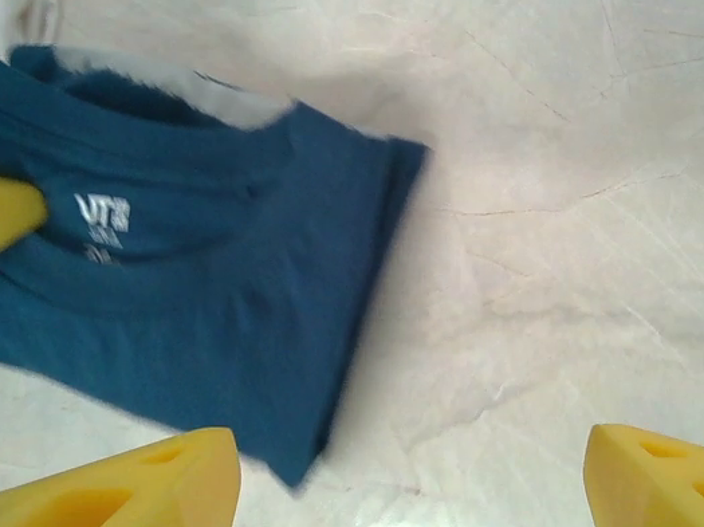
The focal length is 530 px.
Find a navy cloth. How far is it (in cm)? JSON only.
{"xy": [191, 287], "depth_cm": 22.1}
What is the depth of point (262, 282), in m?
0.220
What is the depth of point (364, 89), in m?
0.252
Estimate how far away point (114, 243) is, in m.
0.221
